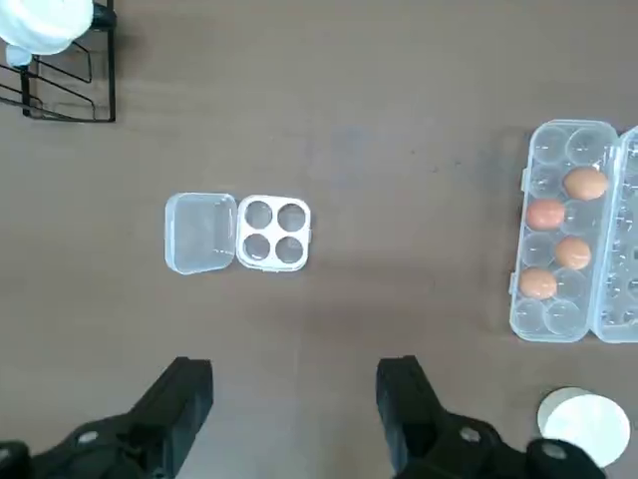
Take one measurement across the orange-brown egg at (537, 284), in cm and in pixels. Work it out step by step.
Actual span ≈ 4.1 cm
Opposite edges: (537, 268), (537, 298)
Span in the image = 298 − 268 = 30 px
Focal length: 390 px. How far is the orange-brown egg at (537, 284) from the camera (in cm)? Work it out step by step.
Depth = focal length × actual span ÷ span in the image = 390 × 4.1 ÷ 30 = 53.3 cm
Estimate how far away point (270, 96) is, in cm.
54.6
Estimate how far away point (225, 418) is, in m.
0.62
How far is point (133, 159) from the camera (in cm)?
56.7
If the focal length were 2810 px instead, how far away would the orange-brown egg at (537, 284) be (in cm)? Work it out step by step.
Depth = focal length × actual span ÷ span in the image = 2810 × 4.1 ÷ 30 = 384.0 cm
